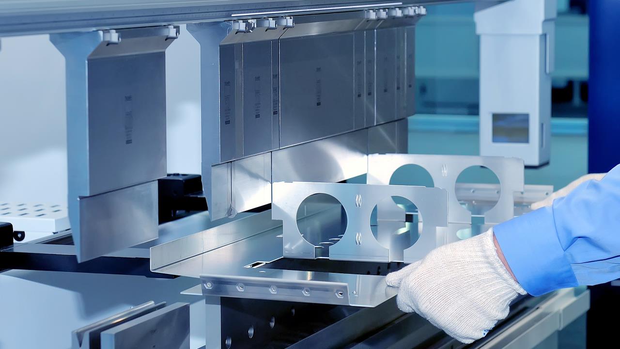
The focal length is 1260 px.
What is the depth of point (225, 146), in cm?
125.9
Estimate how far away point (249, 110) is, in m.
1.305
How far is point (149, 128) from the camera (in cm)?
113.1
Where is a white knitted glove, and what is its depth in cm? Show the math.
Pixel: (458, 287)
Edges: (389, 285), (522, 287)
Size in pixels = √((522 - 389)² + (287 - 285)²) = 133 px
Real size ≈ 12.1 cm
Distance from the camera = focal length · real size / size in pixels = 1260 · 12.1 / 133 = 114.6 cm
